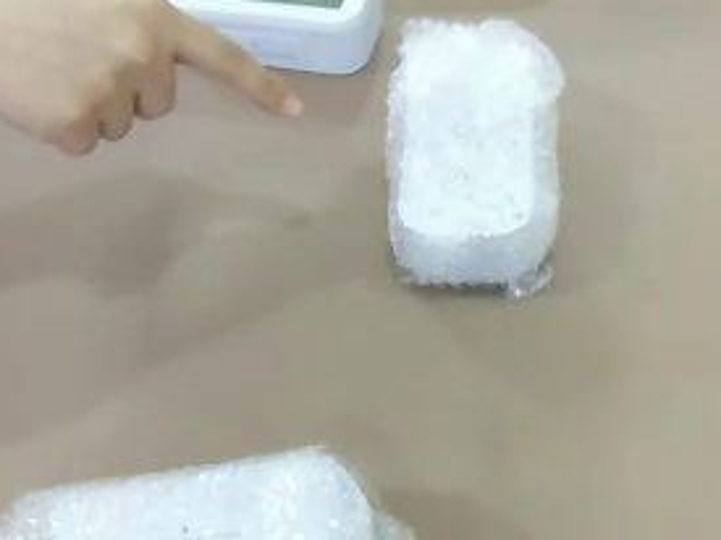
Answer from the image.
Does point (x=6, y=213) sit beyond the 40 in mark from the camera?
no
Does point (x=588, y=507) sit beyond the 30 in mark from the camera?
no
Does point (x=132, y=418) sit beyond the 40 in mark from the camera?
no
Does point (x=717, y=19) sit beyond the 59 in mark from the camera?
no
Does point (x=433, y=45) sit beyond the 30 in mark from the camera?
no
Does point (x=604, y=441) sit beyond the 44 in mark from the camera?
no
